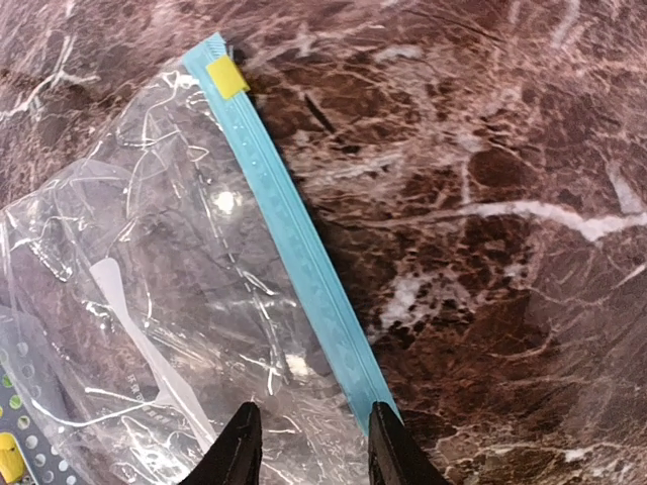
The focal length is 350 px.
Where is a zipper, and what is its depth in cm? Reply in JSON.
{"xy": [315, 280], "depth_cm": 10.6}
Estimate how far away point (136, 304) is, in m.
0.14
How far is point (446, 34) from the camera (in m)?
0.09
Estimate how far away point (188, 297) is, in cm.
12.4
